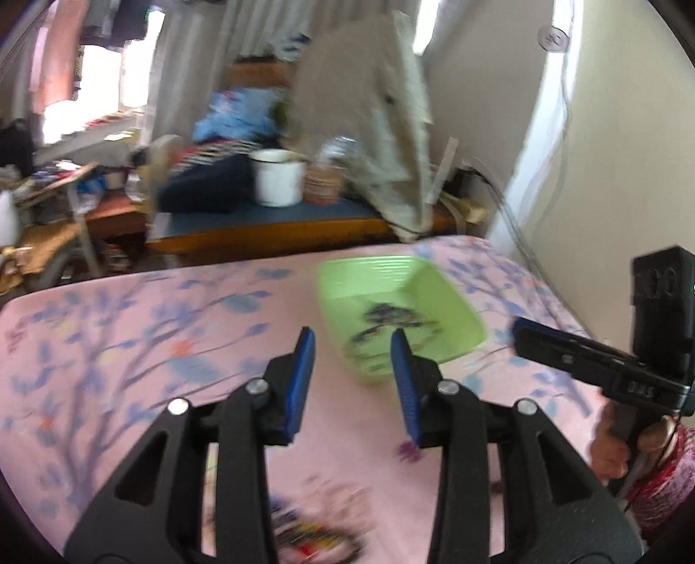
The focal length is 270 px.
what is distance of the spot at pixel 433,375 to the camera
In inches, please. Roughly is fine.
Close to 3 inches.
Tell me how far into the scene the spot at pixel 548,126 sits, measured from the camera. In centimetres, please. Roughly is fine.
About 42 centimetres from the camera.
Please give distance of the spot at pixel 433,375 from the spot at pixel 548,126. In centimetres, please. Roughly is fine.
It's about 66 centimetres.
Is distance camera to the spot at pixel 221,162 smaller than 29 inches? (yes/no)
Yes
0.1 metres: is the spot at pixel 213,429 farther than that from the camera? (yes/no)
No
